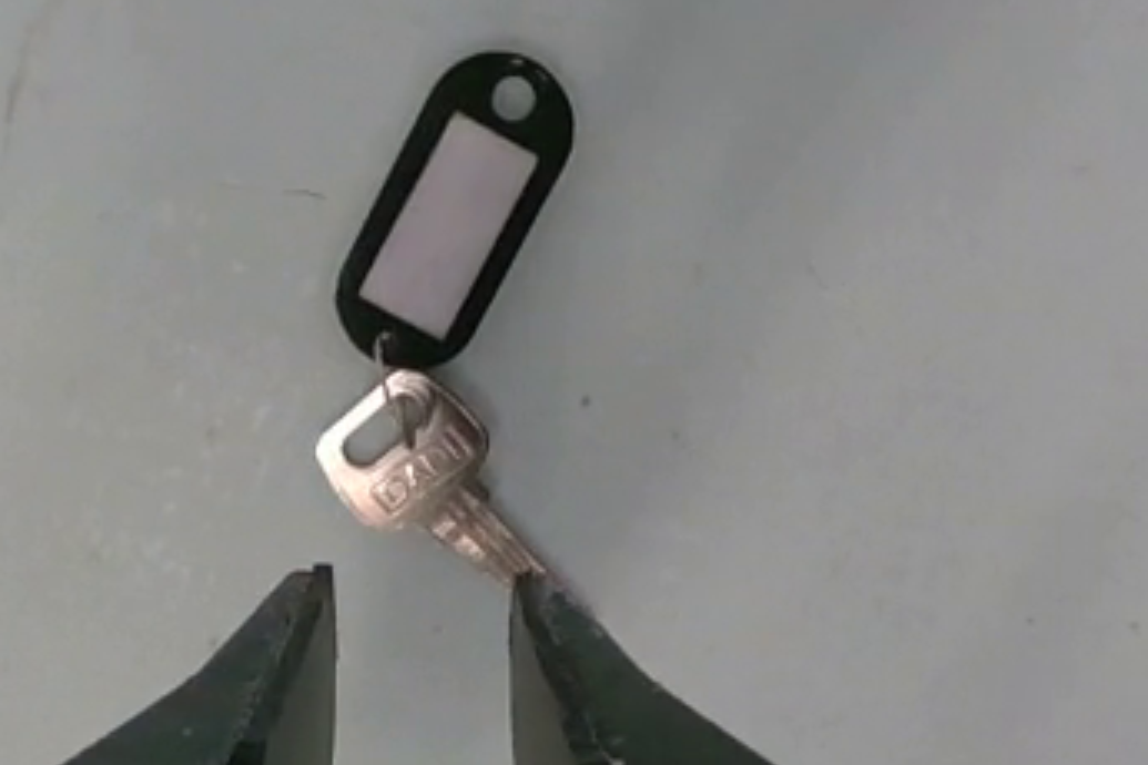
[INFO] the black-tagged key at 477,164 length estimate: 5 cm.
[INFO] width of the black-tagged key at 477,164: 2 cm.
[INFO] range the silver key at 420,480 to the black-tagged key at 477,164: 5 cm.
